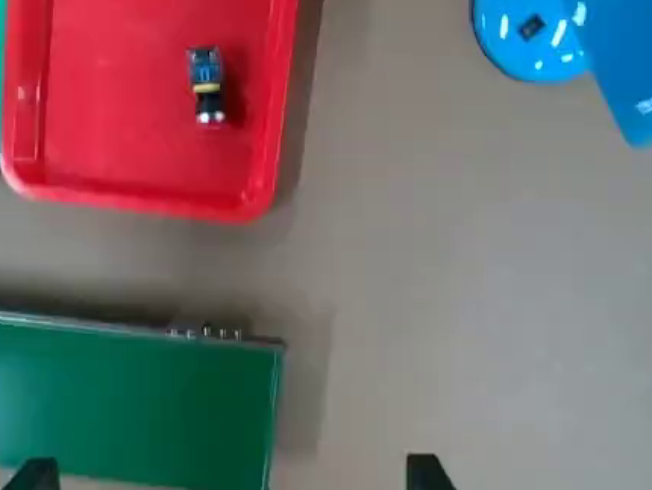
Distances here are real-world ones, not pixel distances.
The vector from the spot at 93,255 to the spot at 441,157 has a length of 36 centimeters.
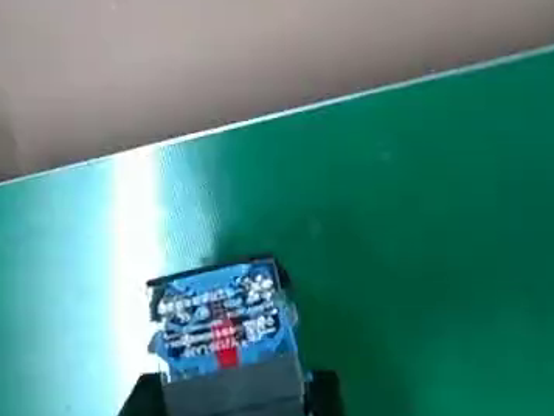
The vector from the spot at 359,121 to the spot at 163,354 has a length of 8 centimeters.
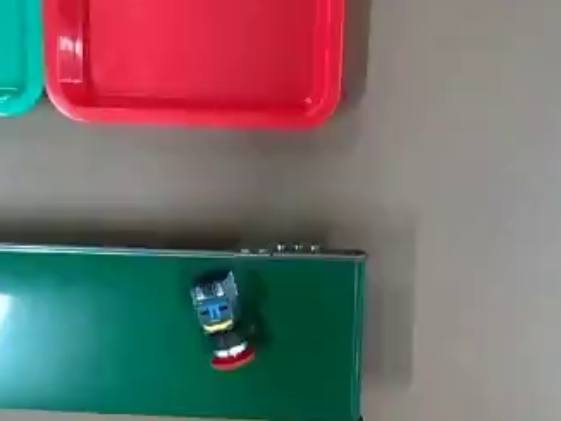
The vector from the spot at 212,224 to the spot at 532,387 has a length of 35 centimeters.
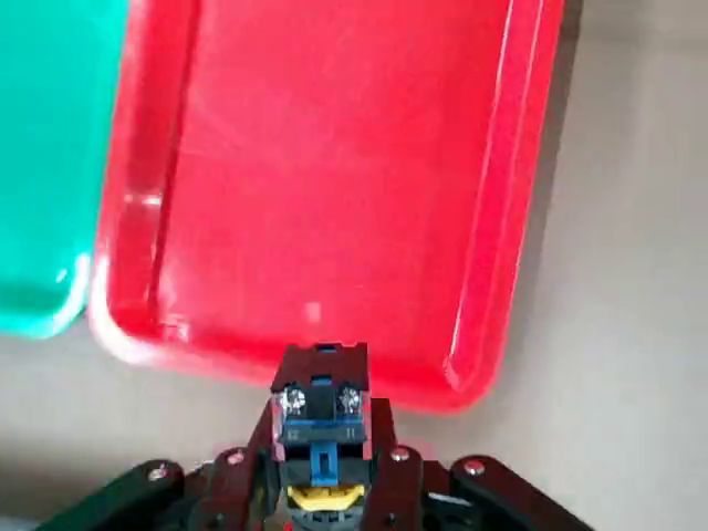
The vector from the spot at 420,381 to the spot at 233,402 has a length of 13 centimeters.
